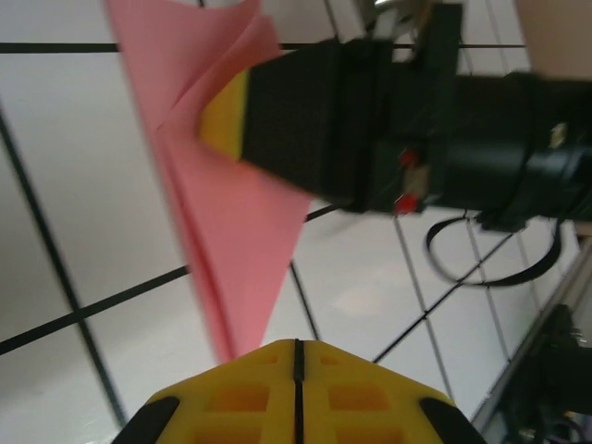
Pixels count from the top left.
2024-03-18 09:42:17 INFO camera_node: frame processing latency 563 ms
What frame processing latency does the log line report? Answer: The log line reports a frame processing latency of 563 ms.
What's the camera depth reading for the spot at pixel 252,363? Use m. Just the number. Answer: 0.076
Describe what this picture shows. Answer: A dark robot arm or gripper with a yellow tip is over a folded pink sheet on a white tiled surface with dark grid lines, and yellow gripper fingers show at the bottom edge.
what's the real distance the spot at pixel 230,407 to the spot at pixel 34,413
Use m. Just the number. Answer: 0.096
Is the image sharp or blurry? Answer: Somewhat blurry
